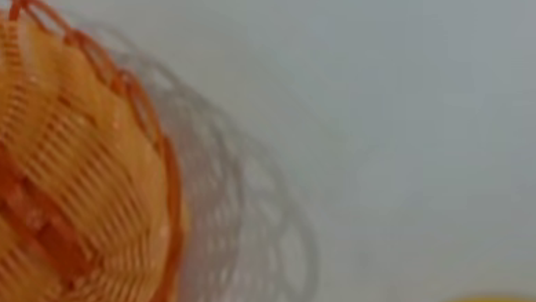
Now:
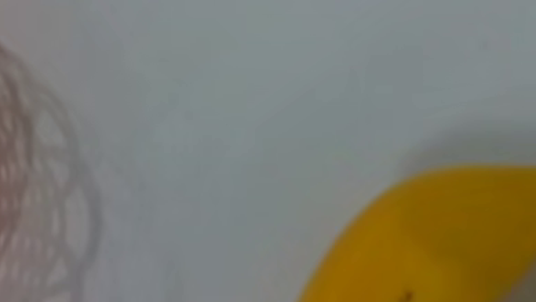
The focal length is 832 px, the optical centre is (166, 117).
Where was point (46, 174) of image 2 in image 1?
[258, 215]
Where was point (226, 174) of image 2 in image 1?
[436, 210]
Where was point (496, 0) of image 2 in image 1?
out of view
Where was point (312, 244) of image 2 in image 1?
[530, 275]
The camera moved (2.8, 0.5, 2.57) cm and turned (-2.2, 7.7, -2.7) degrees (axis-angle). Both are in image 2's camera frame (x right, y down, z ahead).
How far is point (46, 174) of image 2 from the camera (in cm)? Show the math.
In image 1: (258, 215)
Lens distortion: small
Corrected for the turn = (258, 215) rotated by (2.2, -7.7, 2.7) degrees = (142, 184)
Shift in x = 142 − 46 = 96 px
Pixels from centre = 142 − 166 = -24 px
Depth = (focal length × move right − pixels from centre × move ahead) ÷ shift = (832 × 2.8 − (-24) × 2.57) ÷ 96 = (2329.6 − (-61.68)) ÷ 96 = 2391.28 ÷ 96 = 24.9 cm
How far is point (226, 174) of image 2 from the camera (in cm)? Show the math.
In image 1: (436, 210)
Lens distortion: small
Corrected for the turn = (436, 210) rotated by (2.2, -7.7, 2.7) degrees = (312, 185)
Shift in x = 312 − 226 = 86 px
Pixels from centre = 312 − 166 = 146 px
Depth = (focal length × move right − pixels from centre × move ahead) ÷ shift = (832 × 2.8 − 146 × 2.57) ÷ 86 = (2329.6 − 375.22) ÷ 86 = 1954.38 ÷ 86 = 22.7 cm
